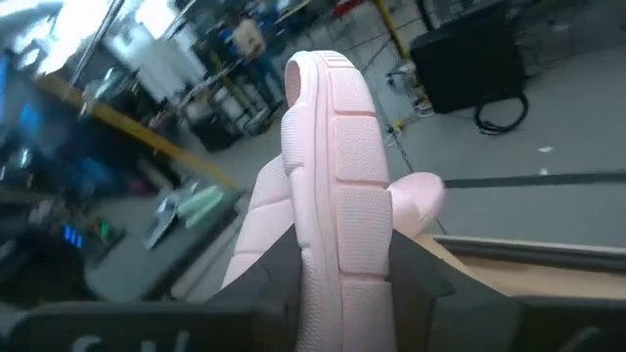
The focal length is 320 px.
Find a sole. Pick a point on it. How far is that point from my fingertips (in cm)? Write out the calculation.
Where the fingertips would meet: at (340, 232), depth ≈ 10.9 cm
Sole: at (331, 140), depth ≈ 9.7 cm
Ahead = object depth - fingertip depth = 9.7 - 10.9 = -1.2 cm
Right of the fingertips ≈ -0.4 cm
Down from the fingertips ≈ -3.0 cm
Total distance = √(ahead² + right² + down²) = √((-1.2)² + (-0.4)² + (-3.0)²) = 3.3 cm
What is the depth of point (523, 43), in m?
2.168
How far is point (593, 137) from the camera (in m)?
1.560
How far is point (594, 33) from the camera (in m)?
2.069
